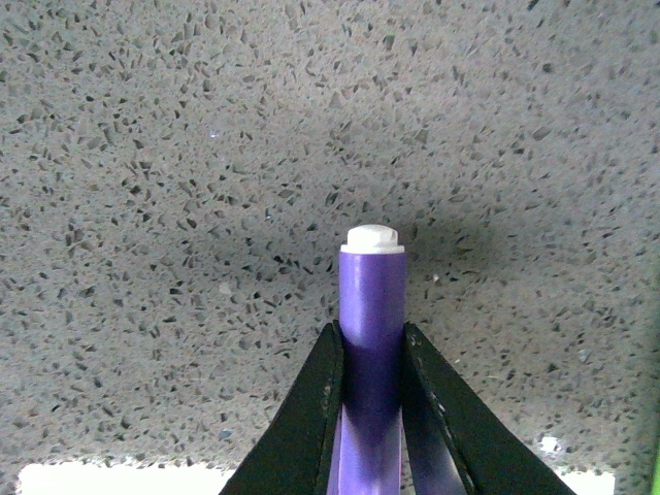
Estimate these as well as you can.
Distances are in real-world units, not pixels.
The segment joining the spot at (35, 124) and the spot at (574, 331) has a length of 15.4 centimetres.
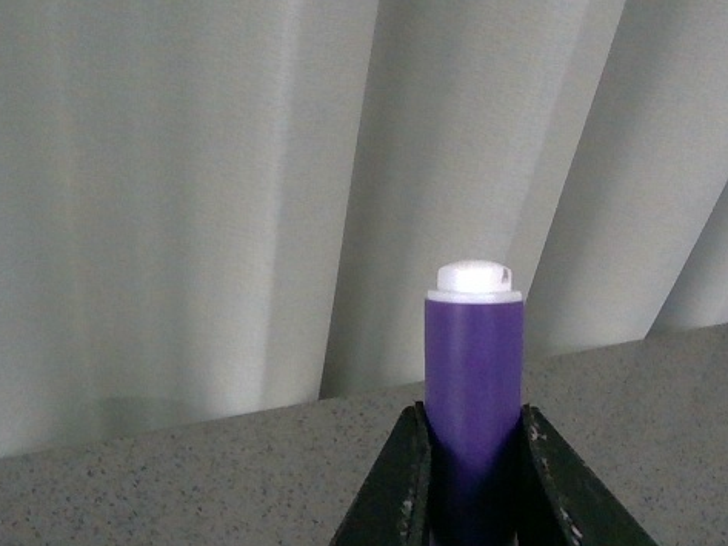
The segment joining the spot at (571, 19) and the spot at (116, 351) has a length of 32.5 centimetres.
